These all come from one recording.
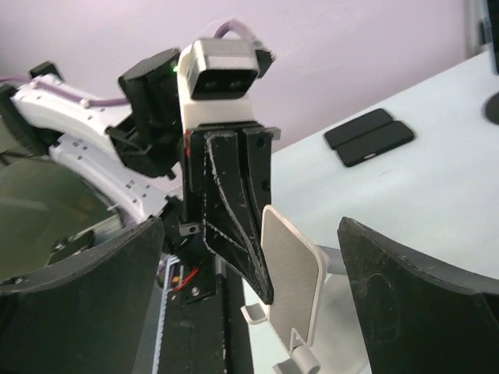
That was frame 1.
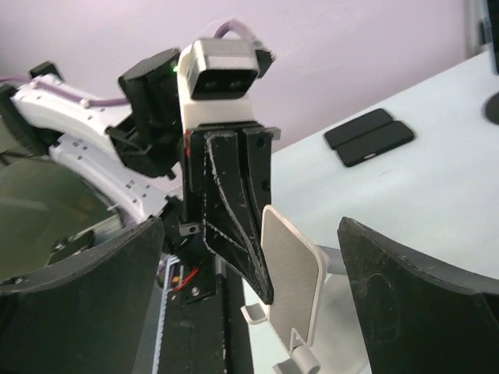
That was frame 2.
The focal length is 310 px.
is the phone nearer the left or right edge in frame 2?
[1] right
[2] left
1
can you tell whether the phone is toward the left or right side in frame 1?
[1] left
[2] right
2
